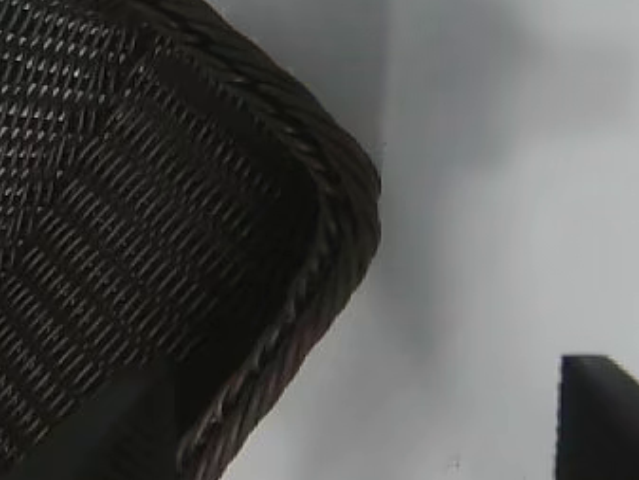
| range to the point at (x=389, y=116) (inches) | 15 |
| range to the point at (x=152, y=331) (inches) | 16 |
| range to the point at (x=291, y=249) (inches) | 15 |
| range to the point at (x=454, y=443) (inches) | 14 |
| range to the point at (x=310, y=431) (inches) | 15 |
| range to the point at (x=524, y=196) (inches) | 14 |
